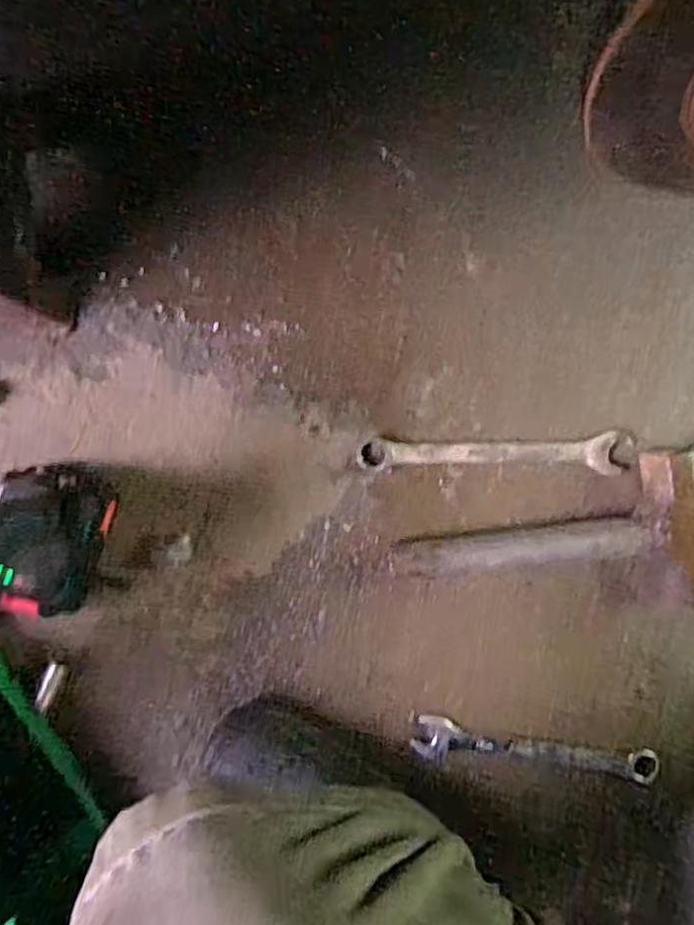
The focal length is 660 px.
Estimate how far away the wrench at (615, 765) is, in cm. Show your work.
Opposite edges: (410, 735), (658, 776)
Real span across the view ~ 21.4 cm
Span in pixels = sqrt((658 - 410)**2 + (776 - 735)**2) = 251 px
Distance = focal length * real span / span in pixels = 660 * 21.4 / 251 = 56.3 cm
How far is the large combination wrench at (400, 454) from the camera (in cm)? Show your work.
Opposite edges: (356, 452), (635, 452)
Real span across the view ~ 23.7 cm
Span in pixels = 635 - 356 = 279 px
Distance = focal length * real span / span in pixels = 660 * 23.7 / 279 = 56.1 cm
